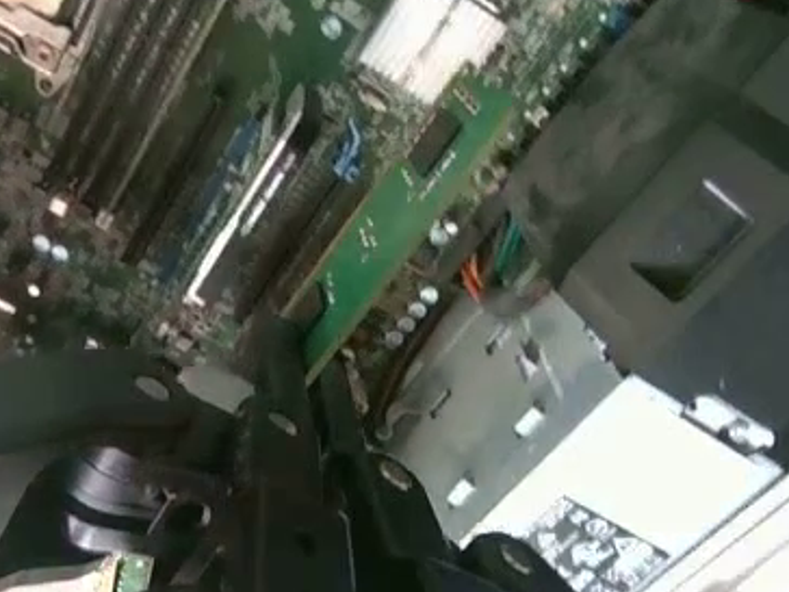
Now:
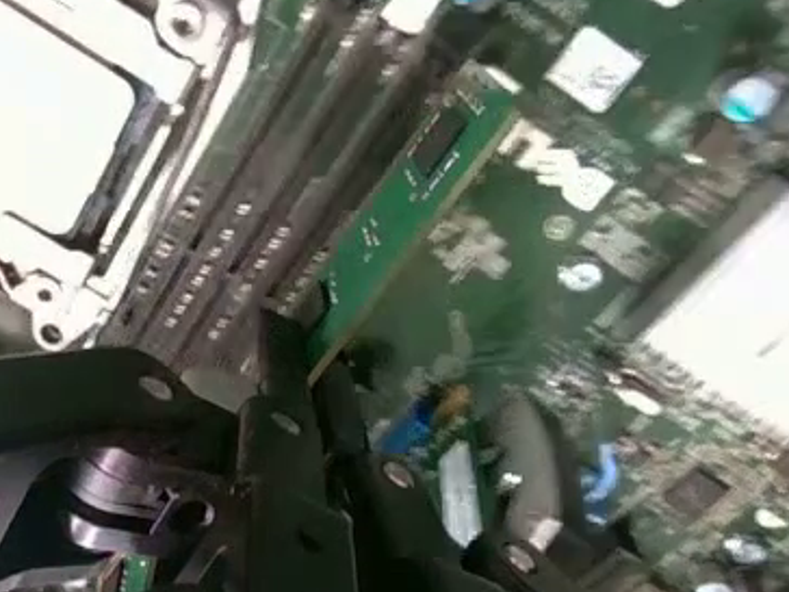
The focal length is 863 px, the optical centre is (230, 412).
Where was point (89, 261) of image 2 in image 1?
[68, 34]
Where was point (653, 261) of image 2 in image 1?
[367, 18]
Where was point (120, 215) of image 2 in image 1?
[84, 4]
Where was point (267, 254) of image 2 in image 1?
[167, 27]
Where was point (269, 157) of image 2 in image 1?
out of view
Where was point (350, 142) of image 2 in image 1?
out of view
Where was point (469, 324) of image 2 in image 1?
[278, 63]
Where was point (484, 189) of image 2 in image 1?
out of view
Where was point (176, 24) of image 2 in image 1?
out of view
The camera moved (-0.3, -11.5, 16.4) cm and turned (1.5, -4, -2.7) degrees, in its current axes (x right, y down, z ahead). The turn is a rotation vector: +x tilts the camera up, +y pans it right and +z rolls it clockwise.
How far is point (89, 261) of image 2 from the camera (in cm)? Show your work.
Match in image 1: (68, 34)
Lens distortion: small
With the camera's turn undone = (68, 34) rotated by (-1.5, 4, 2.7) degrees = (148, 59)
Disparity in y = 59 - 261 = -202 px
Pixels from centre = 59 - 412 = -353 px
Depth = (focal length × move down - pixels from centre × move ahead) / disparity = (863 × (-11.5) - (-353) × 16.4) / (-202) = (-9924.5 - (-5789.2)) / (-202) = -4135.3 / (-202) = 20.5 cm
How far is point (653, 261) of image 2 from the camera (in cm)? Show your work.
Match in image 1: (367, 18)
Lens distortion: small
With the camera's turn undone = (367, 18) rotated by (-1.5, 4, 2.7) degrees = (446, 48)
Disparity in y = 48 - 261 = -213 px
Pixels from centre = 48 - 412 = -364 px
Depth = (focal length × move down - pixels from centre × move ahead) / disparity = (863 × (-11.5) - (-364) × 16.4) / (-213) = (-9924.5 - (-5969.6)) / (-213) = -3954.9 / (-213) = 18.6 cm
